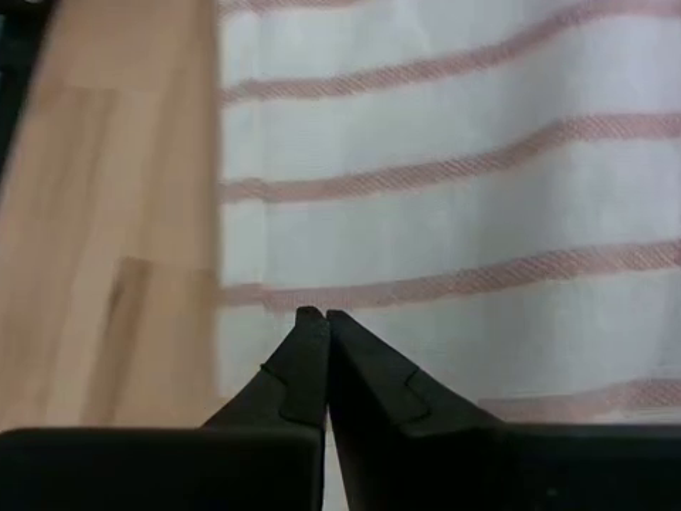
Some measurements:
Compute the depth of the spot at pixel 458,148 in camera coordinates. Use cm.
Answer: Roughly 13.7 centimetres.
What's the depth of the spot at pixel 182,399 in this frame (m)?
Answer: Roughly 0.138 metres.
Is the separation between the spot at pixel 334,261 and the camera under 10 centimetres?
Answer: No.
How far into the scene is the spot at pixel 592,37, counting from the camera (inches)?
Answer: Roughly 5.2 inches.
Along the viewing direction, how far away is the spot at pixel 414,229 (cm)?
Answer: Roughly 13.5 centimetres.
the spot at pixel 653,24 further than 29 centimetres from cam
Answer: No.
